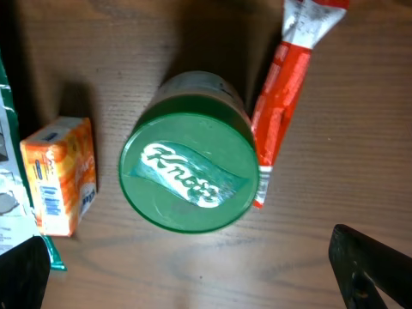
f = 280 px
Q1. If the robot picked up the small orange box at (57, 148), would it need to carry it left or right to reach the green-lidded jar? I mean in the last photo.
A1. right

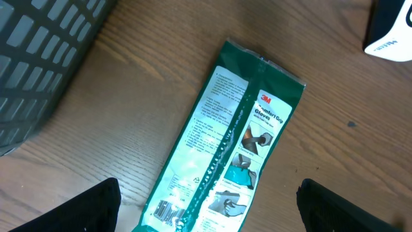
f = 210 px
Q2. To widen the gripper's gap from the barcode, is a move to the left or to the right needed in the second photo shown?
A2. right

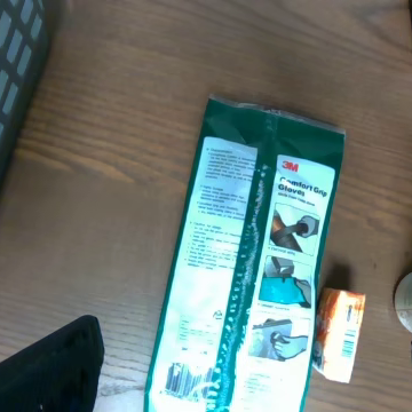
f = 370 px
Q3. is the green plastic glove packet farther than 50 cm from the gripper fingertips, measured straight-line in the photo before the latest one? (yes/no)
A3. no

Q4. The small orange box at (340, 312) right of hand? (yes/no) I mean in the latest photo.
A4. yes

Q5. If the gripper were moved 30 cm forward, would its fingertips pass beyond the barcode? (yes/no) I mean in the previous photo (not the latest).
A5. yes

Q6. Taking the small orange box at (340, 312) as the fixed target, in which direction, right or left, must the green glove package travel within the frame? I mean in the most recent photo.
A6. right

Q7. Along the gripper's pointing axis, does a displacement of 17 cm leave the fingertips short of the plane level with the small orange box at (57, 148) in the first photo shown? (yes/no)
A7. no

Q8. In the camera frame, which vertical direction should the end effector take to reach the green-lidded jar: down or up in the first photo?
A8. up

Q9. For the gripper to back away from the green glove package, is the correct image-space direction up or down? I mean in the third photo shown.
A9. up

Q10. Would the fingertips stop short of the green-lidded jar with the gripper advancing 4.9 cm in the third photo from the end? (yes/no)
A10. no

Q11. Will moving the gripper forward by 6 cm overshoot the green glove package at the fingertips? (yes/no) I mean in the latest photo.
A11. no

